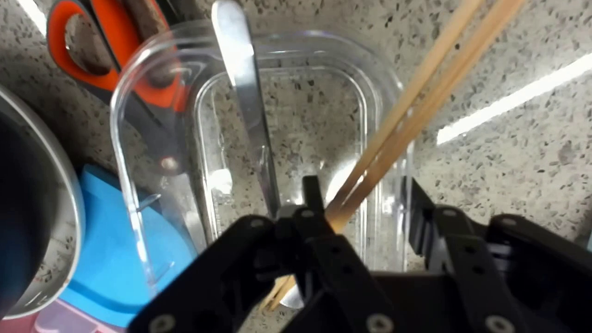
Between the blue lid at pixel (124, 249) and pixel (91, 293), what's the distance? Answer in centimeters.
4.9 cm

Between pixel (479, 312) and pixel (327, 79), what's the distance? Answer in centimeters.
14.1 cm

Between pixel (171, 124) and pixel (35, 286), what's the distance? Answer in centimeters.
15.2 cm

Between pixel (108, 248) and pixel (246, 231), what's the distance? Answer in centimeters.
16.3 cm

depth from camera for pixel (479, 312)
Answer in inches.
2.9 in

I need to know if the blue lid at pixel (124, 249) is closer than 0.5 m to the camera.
yes

